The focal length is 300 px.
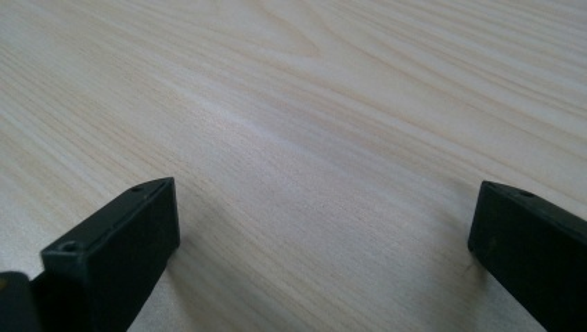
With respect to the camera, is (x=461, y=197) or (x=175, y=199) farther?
(x=461, y=197)

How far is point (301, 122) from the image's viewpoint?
0.390 feet

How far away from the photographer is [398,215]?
4.01 inches

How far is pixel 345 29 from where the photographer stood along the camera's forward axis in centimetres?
14.2

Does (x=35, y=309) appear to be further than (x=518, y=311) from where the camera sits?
No

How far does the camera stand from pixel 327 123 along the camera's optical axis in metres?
0.12

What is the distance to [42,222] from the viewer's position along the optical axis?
0.331 ft

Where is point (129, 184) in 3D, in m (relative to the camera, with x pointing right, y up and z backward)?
(-0.058, -0.007, -0.106)

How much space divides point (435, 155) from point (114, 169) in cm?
11.9

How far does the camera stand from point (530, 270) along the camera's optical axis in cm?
6.6

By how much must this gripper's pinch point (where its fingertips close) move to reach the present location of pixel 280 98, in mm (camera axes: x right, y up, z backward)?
(-14, 34, -12)

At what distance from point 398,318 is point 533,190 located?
0.07 metres

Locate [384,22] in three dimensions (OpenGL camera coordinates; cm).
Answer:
(4.4, 6.9, -14.5)

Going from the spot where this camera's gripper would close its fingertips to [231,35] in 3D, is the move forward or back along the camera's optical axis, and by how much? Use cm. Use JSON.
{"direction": "forward", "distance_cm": 2.8}

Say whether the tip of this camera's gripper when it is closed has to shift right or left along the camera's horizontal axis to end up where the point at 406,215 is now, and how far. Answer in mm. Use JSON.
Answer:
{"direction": "right", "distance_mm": 30}

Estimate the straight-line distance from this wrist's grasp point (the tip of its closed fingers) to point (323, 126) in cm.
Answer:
2.3

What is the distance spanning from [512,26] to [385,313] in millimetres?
146

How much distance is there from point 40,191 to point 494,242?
0.14 meters

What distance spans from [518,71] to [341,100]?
0.265 ft

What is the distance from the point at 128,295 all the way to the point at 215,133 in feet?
0.23

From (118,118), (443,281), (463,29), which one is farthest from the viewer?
(463,29)

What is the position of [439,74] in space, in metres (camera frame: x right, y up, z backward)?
(0.064, 0.040, -0.130)

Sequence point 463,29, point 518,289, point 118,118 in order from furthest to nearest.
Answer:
1. point 463,29
2. point 118,118
3. point 518,289

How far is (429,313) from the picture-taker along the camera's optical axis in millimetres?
88

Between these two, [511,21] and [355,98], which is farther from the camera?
[511,21]

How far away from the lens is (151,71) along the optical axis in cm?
13.1

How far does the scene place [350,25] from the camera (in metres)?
0.14
